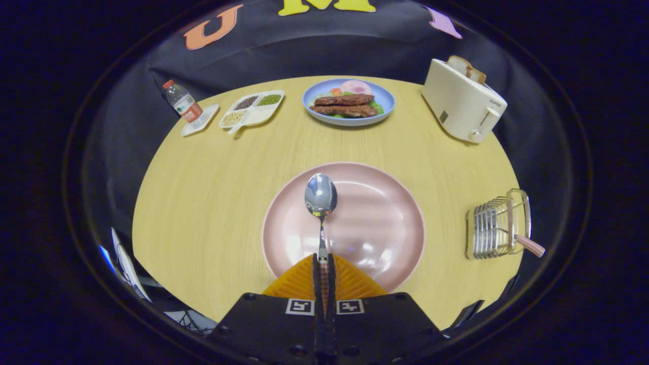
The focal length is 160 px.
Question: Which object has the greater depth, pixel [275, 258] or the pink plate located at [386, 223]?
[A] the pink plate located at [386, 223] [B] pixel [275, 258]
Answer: A

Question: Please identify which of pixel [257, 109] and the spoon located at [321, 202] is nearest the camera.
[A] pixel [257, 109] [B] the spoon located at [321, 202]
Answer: B

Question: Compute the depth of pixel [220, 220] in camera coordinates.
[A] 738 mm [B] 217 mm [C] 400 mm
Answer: B

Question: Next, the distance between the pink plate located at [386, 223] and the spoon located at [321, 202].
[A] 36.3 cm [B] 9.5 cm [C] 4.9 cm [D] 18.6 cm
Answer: B

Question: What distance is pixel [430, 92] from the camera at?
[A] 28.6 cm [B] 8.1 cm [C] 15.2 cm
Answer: A

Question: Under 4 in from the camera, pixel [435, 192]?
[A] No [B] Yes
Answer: A

